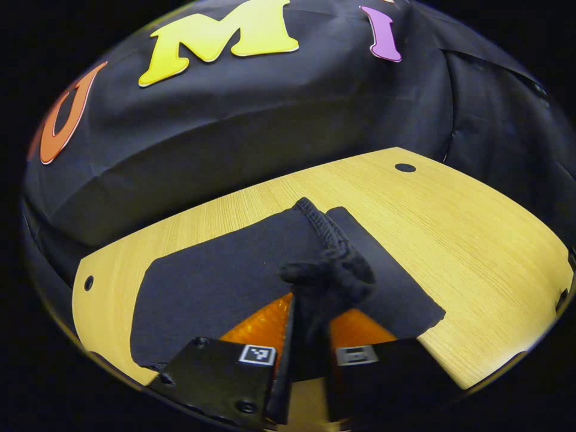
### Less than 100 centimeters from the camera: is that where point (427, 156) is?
Yes

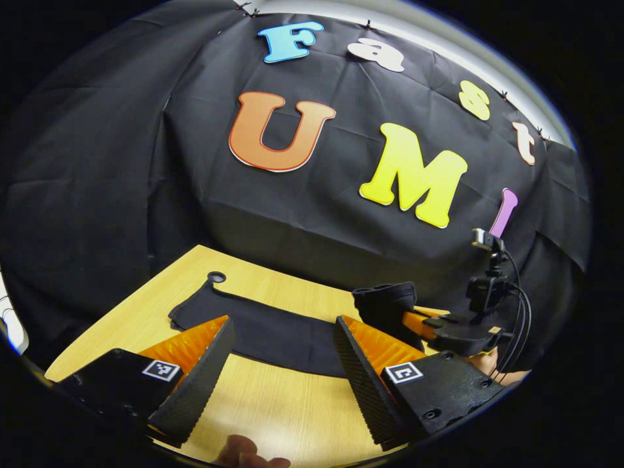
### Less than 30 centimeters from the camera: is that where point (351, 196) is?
No

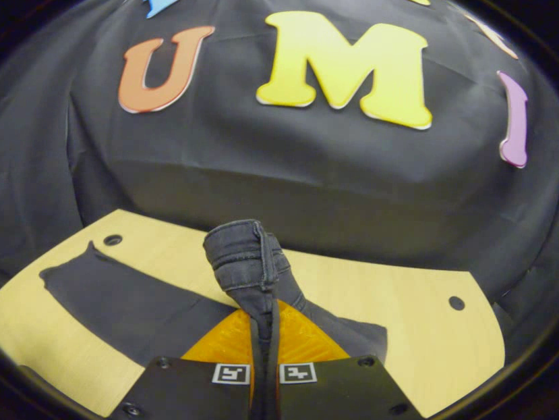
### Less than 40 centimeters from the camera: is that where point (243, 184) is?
No

